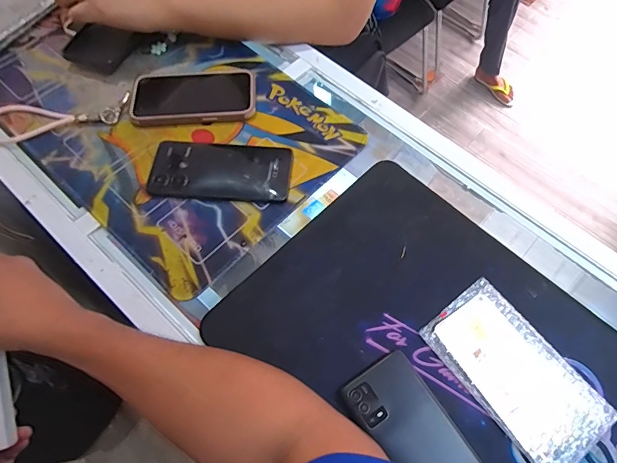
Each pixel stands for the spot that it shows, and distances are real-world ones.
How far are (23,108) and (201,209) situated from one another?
0.910 feet

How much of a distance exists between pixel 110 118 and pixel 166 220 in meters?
0.165

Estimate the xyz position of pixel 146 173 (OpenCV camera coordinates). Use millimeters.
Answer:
(-184, -66, 491)

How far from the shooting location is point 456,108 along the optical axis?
6.076ft

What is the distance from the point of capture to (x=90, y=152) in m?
0.514

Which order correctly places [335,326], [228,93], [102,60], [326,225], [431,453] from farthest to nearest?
[228,93], [102,60], [326,225], [335,326], [431,453]

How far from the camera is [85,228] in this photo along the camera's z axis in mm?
473

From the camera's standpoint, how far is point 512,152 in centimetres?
173.8

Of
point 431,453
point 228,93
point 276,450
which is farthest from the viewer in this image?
point 228,93

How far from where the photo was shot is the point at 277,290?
41.7 cm

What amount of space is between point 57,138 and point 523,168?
175.8cm

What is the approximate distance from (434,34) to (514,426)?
1.738 meters

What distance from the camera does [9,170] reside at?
0.515m

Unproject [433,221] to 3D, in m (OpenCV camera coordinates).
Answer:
(0.143, -0.011, 0.431)

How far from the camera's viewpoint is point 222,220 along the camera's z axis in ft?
1.495

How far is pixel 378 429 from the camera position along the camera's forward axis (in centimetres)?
33.6

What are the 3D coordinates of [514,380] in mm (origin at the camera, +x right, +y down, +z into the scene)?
(196, 141, 342)

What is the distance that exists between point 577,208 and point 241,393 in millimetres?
1810

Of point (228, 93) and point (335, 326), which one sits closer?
point (335, 326)

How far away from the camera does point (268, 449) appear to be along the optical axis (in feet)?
0.903

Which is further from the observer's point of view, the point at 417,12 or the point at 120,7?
the point at 417,12

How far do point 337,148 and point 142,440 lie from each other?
51.99 inches

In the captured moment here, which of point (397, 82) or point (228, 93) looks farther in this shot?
point (397, 82)
